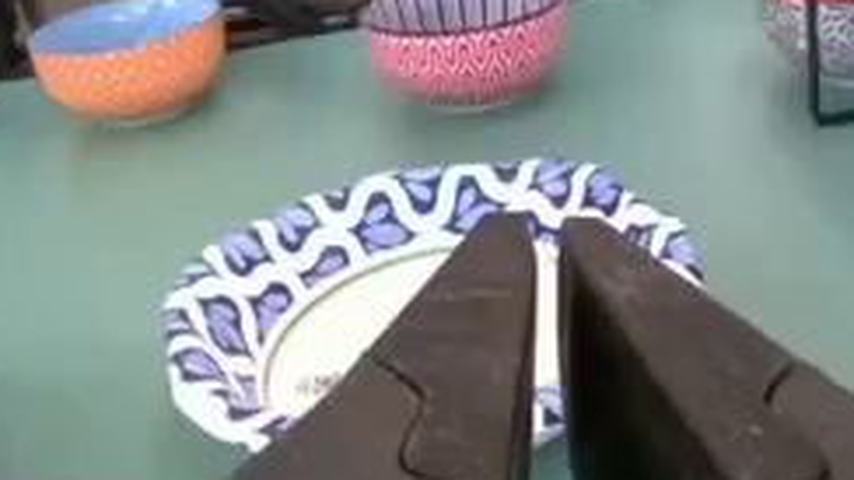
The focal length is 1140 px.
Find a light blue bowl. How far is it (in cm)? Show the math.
Pixel: (173, 8)
Opposite edges: (28, 43), (217, 5)
Size in the image = sqrt((217 - 28)**2 + (43 - 5)**2) = 193 px
Actual size ~ 12.5 cm
Distance from the camera = focal length * actual size / size in the image = 1140 * 12.5 / 193 = 73.8 cm
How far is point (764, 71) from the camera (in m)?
0.660
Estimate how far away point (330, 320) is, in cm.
45.5
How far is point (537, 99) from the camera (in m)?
0.663
